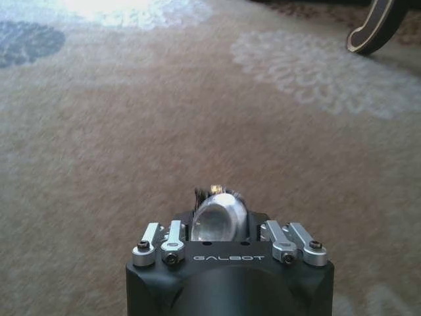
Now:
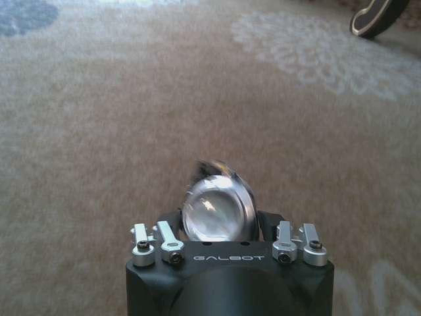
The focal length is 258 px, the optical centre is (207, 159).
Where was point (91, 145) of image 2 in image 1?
[99, 173]
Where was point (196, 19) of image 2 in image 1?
[196, 41]
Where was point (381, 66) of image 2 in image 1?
[377, 83]
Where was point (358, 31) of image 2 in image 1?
[354, 49]
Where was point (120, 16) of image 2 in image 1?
[123, 40]
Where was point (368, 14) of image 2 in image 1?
[364, 31]
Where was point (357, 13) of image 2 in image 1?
[352, 31]
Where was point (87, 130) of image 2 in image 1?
[94, 157]
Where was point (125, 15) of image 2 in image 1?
[128, 39]
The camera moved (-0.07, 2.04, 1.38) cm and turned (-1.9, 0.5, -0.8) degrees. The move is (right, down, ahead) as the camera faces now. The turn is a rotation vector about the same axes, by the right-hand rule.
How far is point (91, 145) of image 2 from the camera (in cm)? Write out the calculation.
Same point in image 1: (99, 173)
Lens distortion: small
Without the rotation = (99, 173) rotated by (1.9, -0.5, 0.8) degrees = (96, 163)
Disparity in y = 163 - 145 = 18 px
Pixels from centre = 163 - 159 = 4 px
Depth = (focal length * move down - pixels from centre * move ahead) / disparity = (258 * 2.04 - 4 * 1.38) / 18 = (526.32 - 5.52) / 18 = 520.8 / 18 = 28.9 cm
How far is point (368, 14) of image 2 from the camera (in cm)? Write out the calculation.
Same point in image 1: (364, 31)
Lens distortion: small
Without the rotation = (364, 31) rotated by (1.9, -0.5, 0.8) degrees = (365, 23)
Disparity in y = 23 - 14 = 9 px, too small to triangulate
Depth by eye ≈ 62.9 cm
